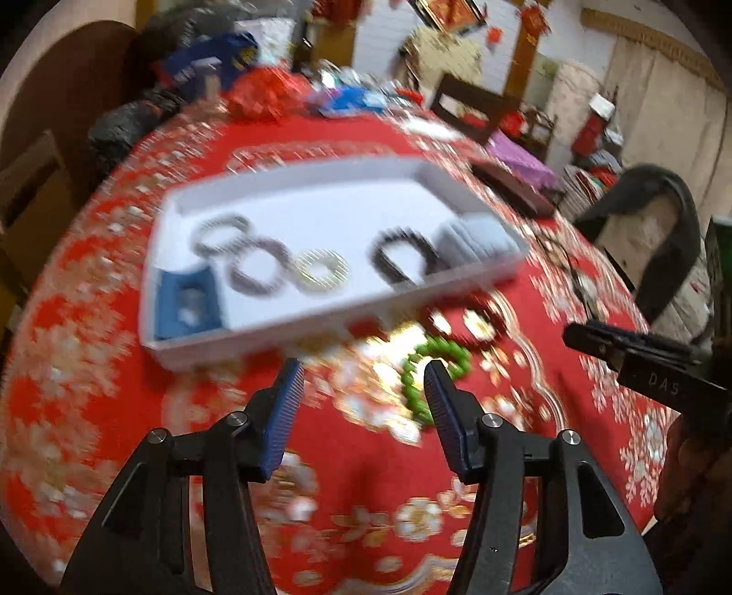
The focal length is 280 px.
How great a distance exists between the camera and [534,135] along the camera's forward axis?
2.391 meters

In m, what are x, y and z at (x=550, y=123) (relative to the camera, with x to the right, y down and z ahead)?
(2.207, -2.063, 2.267)

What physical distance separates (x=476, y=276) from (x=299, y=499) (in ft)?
0.687

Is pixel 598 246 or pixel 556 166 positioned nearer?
pixel 598 246

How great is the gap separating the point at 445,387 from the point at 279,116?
0.663 metres

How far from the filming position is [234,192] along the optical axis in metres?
0.284

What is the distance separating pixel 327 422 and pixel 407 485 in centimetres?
6.2

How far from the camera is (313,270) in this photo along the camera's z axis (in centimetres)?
23.4

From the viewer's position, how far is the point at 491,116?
0.632m

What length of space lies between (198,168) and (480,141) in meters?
0.739

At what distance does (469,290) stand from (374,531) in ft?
0.671

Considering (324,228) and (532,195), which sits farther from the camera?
(532,195)

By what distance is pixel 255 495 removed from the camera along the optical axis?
12.2 cm

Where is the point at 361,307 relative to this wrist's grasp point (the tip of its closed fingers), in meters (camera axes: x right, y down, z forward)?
(0.000, -0.030, 0.057)

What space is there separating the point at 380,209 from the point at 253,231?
0.466 feet

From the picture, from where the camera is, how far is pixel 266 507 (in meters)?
0.118

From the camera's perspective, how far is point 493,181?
1.343ft

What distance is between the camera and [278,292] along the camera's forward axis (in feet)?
0.700

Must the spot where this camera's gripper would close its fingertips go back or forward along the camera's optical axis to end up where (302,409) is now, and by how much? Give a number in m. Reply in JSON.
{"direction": "forward", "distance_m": 0.031}

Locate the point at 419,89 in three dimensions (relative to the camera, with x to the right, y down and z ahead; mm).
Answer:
(571, -2070, 2177)

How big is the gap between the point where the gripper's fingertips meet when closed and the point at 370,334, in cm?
7.3

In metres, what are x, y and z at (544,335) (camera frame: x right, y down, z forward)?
(0.171, 0.033, 0.222)

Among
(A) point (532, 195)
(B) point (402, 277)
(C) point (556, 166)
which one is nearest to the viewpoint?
(B) point (402, 277)

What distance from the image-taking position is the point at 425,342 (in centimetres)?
19.6

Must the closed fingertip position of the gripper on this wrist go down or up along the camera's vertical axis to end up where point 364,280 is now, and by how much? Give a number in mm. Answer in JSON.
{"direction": "up", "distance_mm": 51}

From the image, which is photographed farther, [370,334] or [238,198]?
[238,198]

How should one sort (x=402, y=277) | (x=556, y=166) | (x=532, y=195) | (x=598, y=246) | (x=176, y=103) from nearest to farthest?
(x=402, y=277)
(x=532, y=195)
(x=176, y=103)
(x=598, y=246)
(x=556, y=166)
